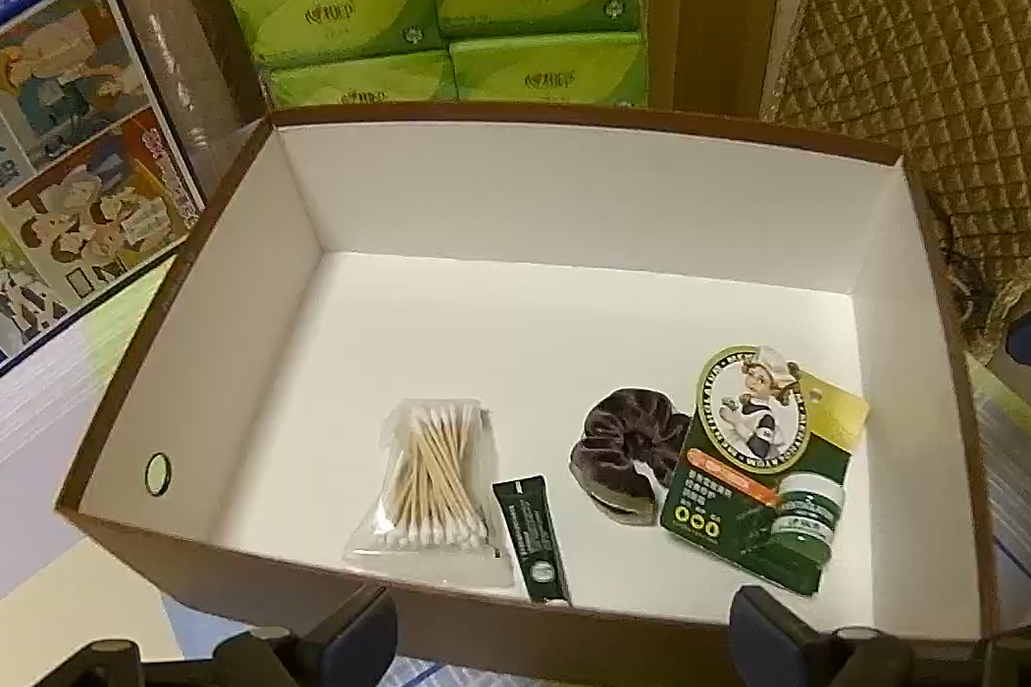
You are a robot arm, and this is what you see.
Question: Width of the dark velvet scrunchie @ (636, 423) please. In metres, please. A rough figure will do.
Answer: about 0.04 m

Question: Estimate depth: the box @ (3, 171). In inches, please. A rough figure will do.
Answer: about 13 in

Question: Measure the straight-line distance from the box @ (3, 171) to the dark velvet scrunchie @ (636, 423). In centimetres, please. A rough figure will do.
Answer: about 41 cm

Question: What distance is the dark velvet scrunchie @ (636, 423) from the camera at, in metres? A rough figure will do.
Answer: about 0.34 m

